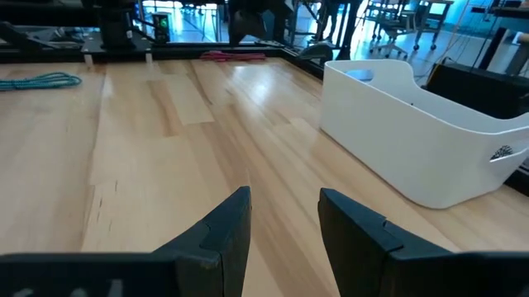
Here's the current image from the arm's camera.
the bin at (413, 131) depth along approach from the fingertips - 12.2 centimeters
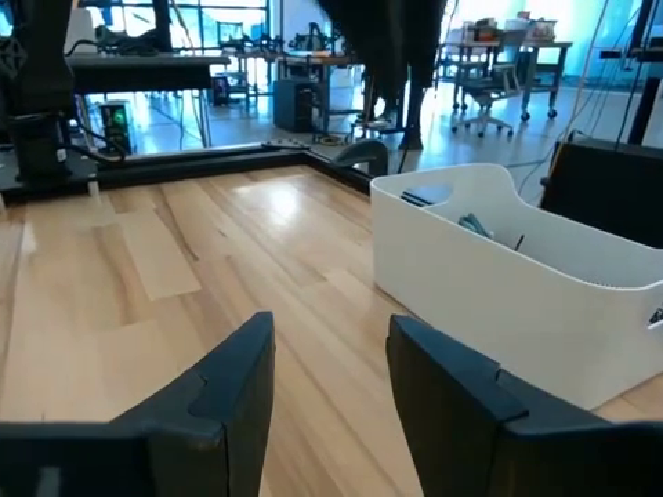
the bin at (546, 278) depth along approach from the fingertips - 10.4 centimeters
